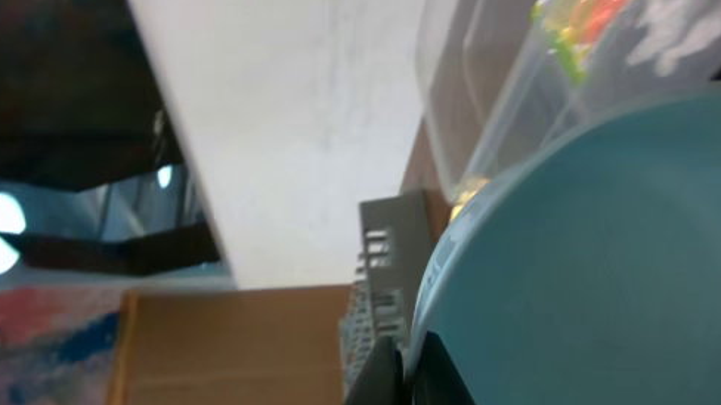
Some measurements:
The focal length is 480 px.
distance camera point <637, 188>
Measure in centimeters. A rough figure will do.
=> ~11 cm.
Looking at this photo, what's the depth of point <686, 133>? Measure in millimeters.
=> ~102 mm.
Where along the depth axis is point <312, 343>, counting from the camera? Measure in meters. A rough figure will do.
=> ~1.16 m.
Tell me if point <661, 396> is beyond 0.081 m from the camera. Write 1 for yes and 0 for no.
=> 1
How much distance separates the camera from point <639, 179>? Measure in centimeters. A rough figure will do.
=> ~11 cm.
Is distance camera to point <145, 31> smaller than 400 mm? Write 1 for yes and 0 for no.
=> 0
